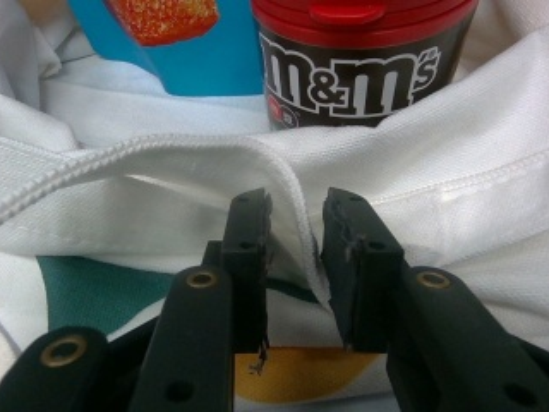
Query: What's the distance between the surface at (517, 301) and the surface at (385, 35)?
Result: 6.8 centimetres.
Query: what is distance of the surface at (331, 139) to the camera
Result: 9.9 centimetres.
Query: Tell me the distance between the camera and the surface at (134, 103).
Result: 18.5 centimetres.
Query: What depth does the camera see the surface at (385, 35) at?
Result: 9.0 centimetres.
Query: Distance of the surface at (335, 375) from the lens?
Result: 9.0 centimetres.
Query: How far does the camera sit from the surface at (517, 74)?
Result: 10.2 centimetres.
